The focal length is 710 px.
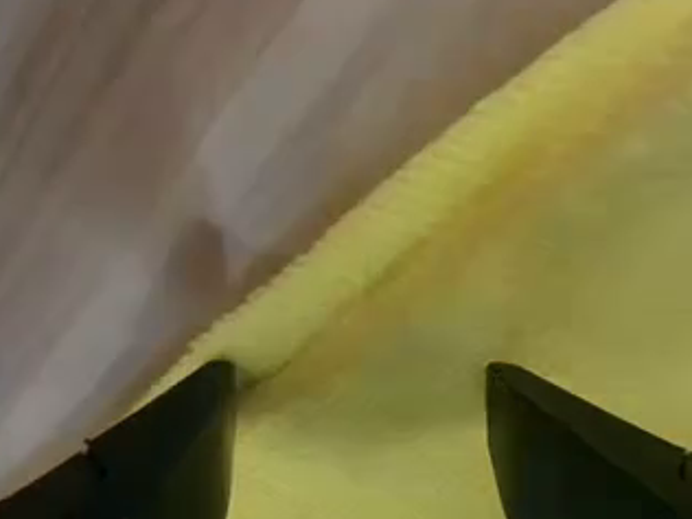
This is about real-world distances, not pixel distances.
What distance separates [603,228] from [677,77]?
2.2 cm

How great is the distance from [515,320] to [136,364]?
5.8cm

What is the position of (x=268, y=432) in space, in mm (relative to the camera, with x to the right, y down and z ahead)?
(-13, 29, 117)

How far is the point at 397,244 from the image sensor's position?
0.098 meters

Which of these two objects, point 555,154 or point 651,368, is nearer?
point 555,154

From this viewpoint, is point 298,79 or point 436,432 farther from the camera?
point 436,432

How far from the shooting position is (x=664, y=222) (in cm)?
10.2

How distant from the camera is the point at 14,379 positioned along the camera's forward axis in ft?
0.347

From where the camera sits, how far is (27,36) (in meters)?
0.074

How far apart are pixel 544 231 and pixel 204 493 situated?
5.7cm

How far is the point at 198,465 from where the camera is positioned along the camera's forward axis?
7.9 cm

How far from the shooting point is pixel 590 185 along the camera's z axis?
0.318 feet

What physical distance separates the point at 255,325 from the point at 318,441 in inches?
1.05

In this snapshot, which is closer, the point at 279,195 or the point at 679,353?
the point at 279,195

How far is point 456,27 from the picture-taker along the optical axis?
0.268 feet

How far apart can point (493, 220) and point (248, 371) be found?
0.143 ft

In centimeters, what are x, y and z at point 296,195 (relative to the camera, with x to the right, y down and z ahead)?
(-0.7, -0.8, 9.3)

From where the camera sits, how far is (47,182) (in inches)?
3.38

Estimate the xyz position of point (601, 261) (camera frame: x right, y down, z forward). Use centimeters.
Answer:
(3.6, 0.0, 10.4)

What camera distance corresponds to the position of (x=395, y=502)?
129 millimetres

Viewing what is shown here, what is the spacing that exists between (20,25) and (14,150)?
1.6 cm
